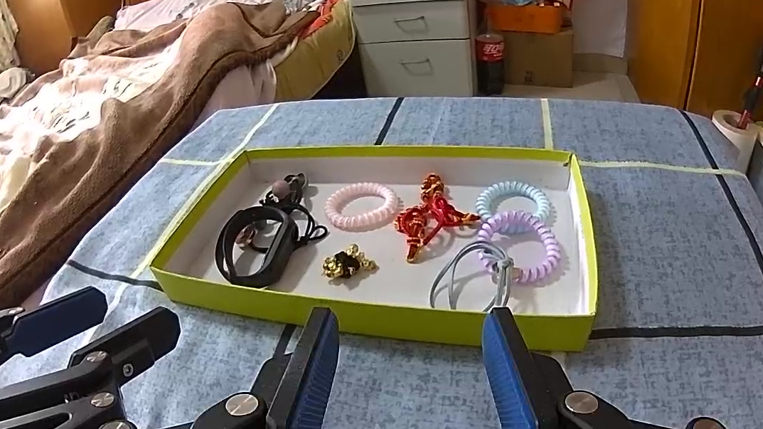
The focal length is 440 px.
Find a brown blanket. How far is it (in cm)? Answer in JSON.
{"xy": [99, 142], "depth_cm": 67.2}
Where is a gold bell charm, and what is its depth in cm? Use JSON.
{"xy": [348, 261], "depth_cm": 27.2}
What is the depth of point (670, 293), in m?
0.231
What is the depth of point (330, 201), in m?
0.330
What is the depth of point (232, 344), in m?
0.244
